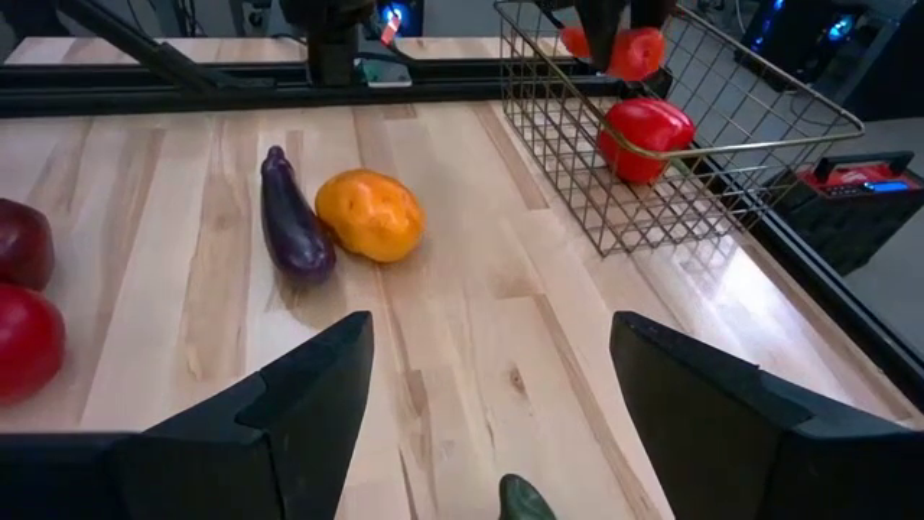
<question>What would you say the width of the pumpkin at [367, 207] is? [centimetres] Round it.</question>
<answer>8cm</answer>
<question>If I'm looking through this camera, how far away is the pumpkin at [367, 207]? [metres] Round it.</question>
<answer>0.34m</answer>
